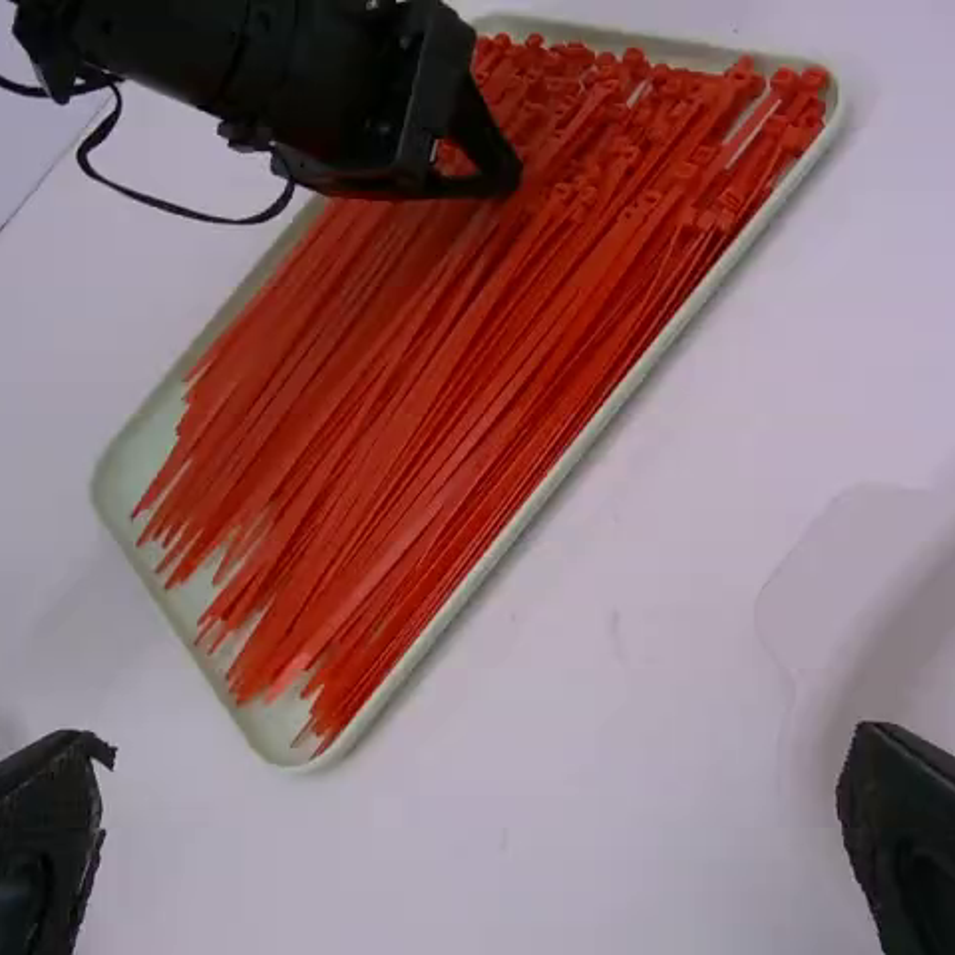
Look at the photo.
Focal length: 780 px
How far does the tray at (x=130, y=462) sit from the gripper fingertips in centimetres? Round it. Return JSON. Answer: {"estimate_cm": 41}
